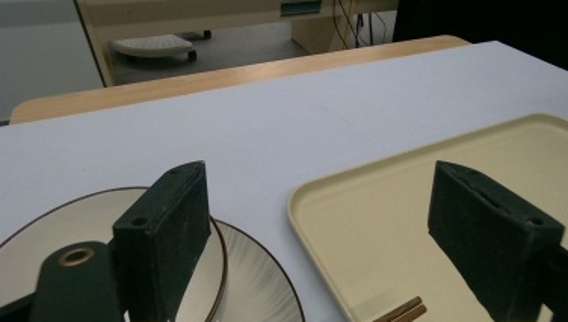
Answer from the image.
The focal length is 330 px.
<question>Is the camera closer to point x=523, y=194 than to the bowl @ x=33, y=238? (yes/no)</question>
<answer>No</answer>
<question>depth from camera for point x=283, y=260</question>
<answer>24.2 centimetres</answer>
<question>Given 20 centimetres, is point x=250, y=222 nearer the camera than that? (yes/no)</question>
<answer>No</answer>
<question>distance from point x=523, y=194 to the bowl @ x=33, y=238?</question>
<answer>38.0 centimetres</answer>
